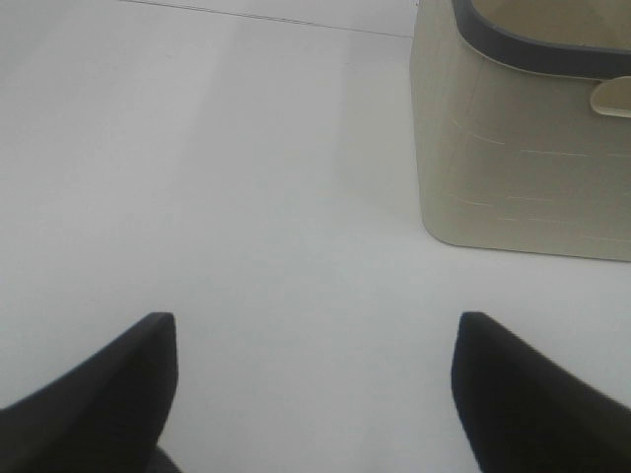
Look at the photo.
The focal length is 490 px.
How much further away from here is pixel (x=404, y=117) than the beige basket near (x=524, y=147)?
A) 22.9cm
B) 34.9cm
A) 22.9cm
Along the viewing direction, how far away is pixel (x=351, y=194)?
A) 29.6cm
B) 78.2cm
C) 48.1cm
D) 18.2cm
C) 48.1cm
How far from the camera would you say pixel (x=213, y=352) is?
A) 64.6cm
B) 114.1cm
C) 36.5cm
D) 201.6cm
C) 36.5cm
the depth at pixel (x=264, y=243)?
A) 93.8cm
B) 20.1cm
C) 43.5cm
C) 43.5cm
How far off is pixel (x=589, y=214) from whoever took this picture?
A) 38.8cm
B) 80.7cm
A) 38.8cm
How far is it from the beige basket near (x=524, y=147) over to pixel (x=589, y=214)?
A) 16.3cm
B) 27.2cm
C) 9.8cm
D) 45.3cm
C) 9.8cm
